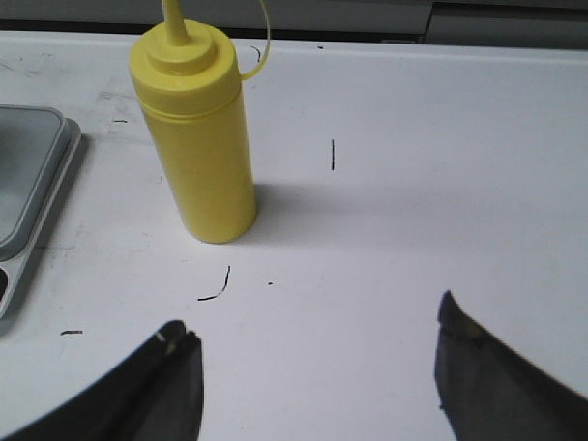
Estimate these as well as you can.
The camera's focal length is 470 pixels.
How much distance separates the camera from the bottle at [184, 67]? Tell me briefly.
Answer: I'd say 25.7 cm.
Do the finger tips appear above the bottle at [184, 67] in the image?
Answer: No.
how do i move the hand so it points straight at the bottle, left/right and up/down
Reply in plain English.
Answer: 7.0 cm to the left and 5.8 cm up, then it's aligned.
